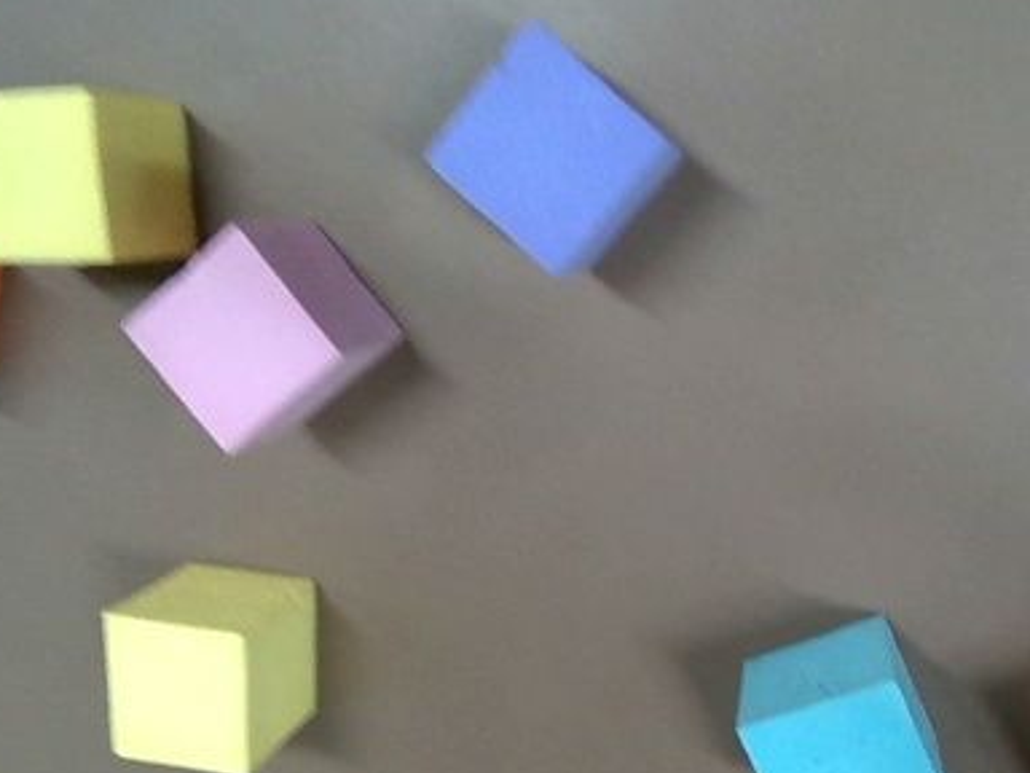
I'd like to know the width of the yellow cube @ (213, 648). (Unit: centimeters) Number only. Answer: 8.2
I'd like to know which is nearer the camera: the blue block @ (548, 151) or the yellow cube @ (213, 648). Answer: blue block
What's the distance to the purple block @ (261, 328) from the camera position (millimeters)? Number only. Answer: 371
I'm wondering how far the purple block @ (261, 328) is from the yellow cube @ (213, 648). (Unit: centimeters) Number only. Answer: 12.9
